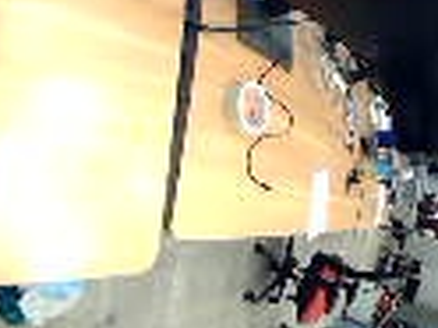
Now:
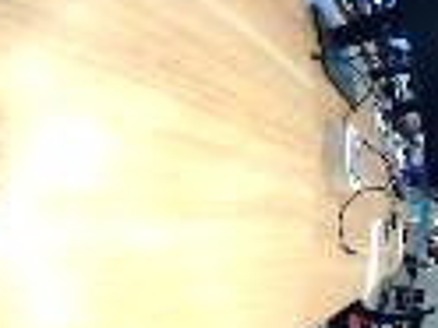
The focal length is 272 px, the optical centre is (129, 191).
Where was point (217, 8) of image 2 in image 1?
[78, 37]
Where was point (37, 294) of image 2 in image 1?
out of view
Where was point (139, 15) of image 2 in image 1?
[30, 57]
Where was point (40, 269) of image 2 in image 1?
out of view
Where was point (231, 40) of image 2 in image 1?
[85, 53]
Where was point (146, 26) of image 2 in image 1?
[33, 61]
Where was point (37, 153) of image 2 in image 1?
out of view
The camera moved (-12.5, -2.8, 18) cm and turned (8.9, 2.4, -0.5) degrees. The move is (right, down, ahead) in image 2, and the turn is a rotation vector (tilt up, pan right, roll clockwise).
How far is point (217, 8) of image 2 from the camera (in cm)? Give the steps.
Match in image 1: (78, 37)
Lens distortion: too large to triangulate
Depth ~ 14.1 cm
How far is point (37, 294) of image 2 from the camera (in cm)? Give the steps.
Match in image 1: out of view, so can't triangulate
Depth ~ 8.3 cm
